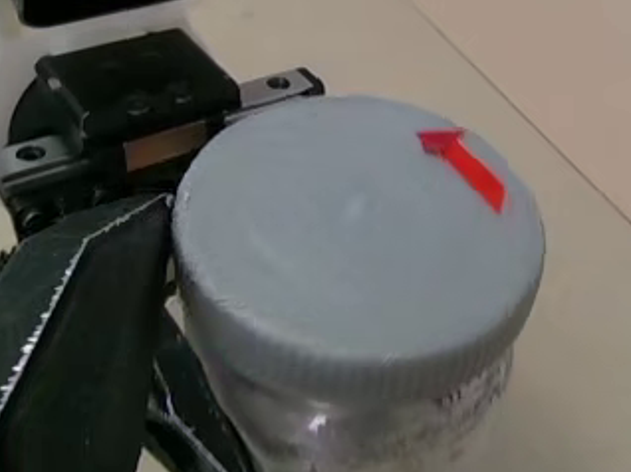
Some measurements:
pixel of the grey lid: <350, 229>
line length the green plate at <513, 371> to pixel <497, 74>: Can't see any green plate
